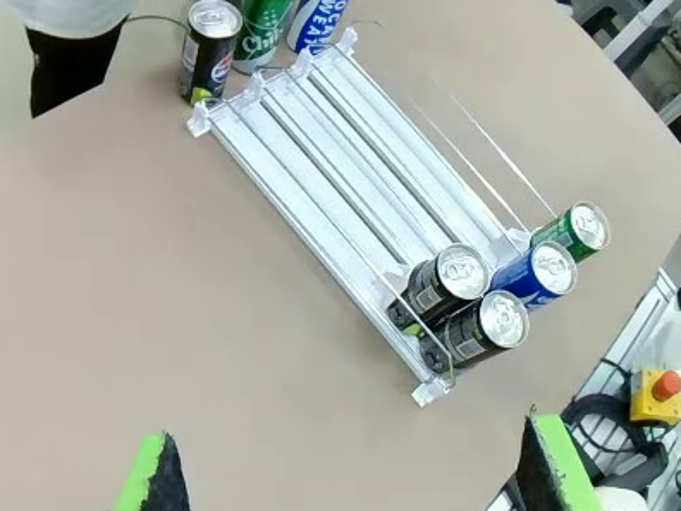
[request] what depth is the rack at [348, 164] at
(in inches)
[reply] 26.8 inches.
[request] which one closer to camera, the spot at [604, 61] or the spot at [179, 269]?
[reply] The spot at [179, 269].
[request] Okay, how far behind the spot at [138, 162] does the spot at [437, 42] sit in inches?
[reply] 8.8 inches.
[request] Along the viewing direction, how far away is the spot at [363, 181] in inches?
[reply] 26.7 inches.
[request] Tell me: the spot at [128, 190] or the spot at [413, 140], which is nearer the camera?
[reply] The spot at [128, 190].
